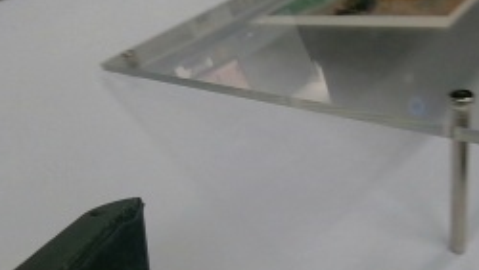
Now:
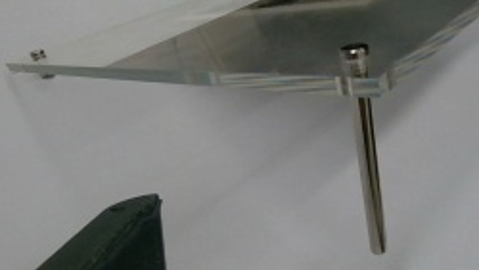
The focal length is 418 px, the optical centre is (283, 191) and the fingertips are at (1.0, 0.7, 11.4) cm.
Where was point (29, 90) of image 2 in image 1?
[126, 88]
